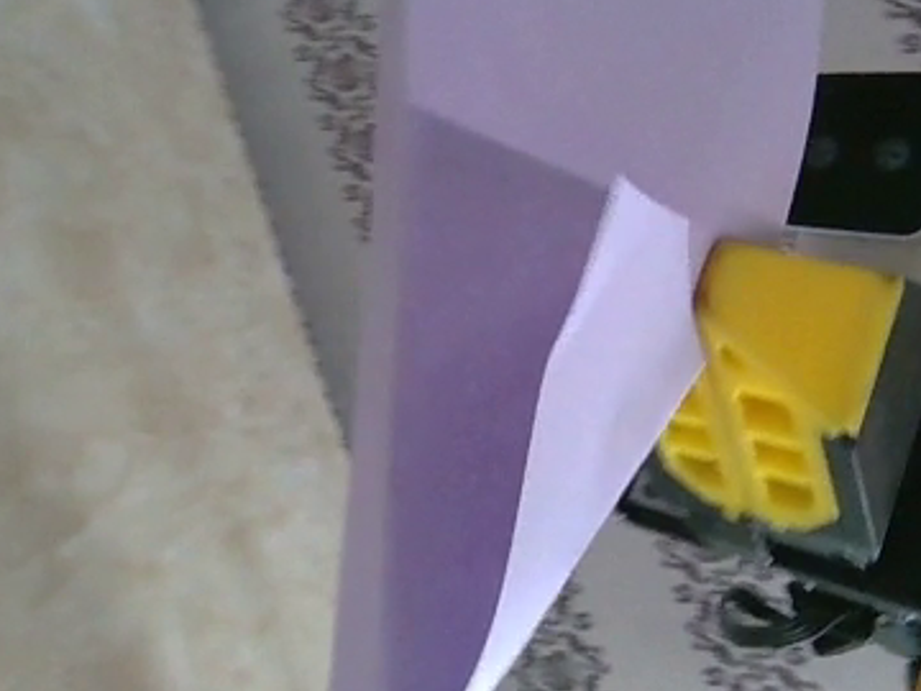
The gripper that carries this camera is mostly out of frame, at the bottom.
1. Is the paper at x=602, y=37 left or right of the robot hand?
From what I can see, right.
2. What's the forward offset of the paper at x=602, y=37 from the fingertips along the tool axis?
Approx. 0.097 m.
